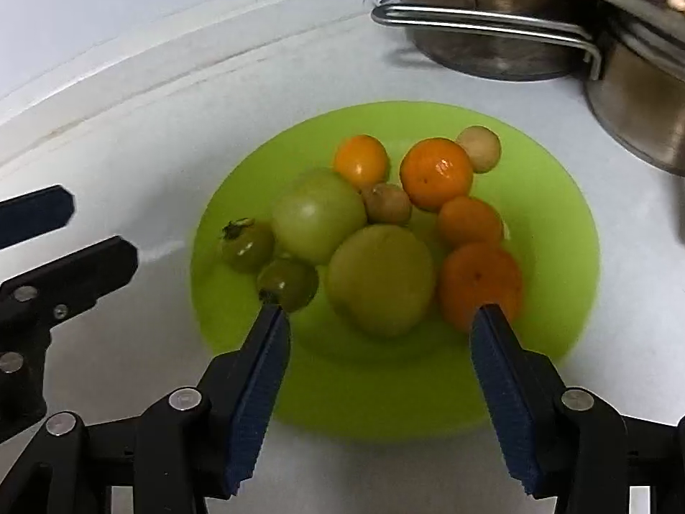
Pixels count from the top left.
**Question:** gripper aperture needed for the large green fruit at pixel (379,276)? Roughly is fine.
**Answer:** Around 2 in.

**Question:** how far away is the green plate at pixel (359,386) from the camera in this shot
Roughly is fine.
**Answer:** Around 7 in.

